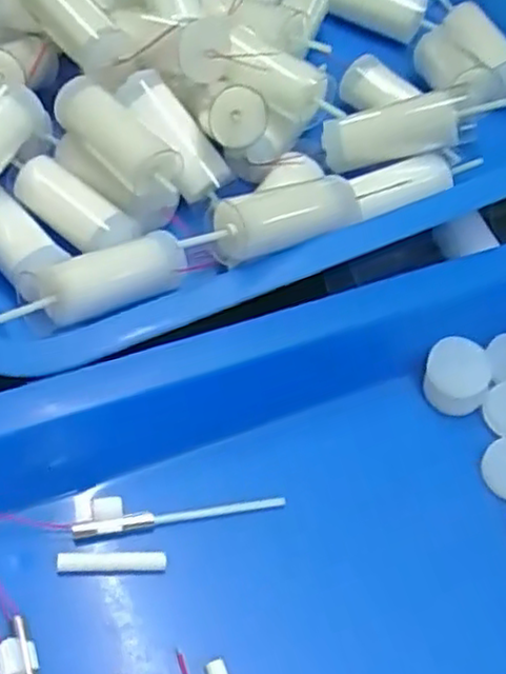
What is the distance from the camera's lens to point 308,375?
0.24m

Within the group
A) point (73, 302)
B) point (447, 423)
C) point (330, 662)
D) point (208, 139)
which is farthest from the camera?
point (208, 139)

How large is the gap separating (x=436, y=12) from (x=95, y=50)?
0.17 metres

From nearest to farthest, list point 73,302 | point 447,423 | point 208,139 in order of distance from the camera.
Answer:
point 73,302, point 447,423, point 208,139

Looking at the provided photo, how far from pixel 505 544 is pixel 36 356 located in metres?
0.15

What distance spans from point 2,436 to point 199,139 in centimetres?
13.8

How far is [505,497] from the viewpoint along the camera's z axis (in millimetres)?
239

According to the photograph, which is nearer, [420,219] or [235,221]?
[235,221]

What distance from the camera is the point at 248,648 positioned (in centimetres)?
20.2

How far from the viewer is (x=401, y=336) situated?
0.25 metres

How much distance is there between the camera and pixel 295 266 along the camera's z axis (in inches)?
9.53

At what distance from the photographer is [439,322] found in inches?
9.98

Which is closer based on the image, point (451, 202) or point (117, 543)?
point (117, 543)

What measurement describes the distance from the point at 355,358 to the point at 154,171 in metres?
0.09

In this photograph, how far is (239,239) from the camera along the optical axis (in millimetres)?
236

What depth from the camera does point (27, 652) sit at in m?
0.19

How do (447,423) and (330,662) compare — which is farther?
(447,423)

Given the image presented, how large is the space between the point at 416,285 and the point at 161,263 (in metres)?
0.09

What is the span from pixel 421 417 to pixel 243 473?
6.6 centimetres

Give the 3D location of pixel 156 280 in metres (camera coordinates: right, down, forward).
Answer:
(-0.031, -0.018, 0.237)

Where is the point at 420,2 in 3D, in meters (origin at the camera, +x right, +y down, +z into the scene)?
(0.075, -0.150, 0.338)

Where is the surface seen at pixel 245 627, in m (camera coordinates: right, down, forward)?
(-0.002, 0.081, 0.205)

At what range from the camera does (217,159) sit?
0.28 meters
